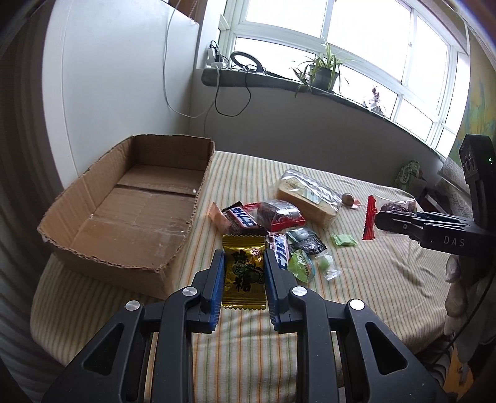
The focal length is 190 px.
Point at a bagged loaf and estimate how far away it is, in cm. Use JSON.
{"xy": [306, 198], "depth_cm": 27.9}
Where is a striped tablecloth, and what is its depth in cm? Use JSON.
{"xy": [371, 279], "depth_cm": 20.8}
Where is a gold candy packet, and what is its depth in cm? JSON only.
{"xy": [245, 273], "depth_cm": 10.4}
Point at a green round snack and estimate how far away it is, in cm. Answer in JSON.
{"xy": [300, 268], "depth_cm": 18.4}
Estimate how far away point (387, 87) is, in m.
1.07
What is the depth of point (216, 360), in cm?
12.0
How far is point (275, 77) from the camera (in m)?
0.61
